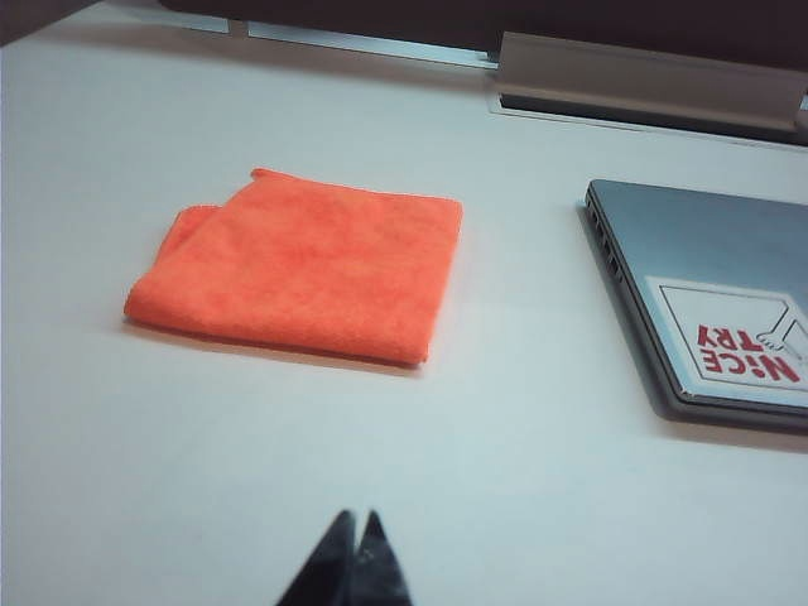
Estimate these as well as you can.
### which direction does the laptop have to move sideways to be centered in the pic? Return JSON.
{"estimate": "left"}

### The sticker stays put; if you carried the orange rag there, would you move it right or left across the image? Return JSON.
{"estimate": "right"}

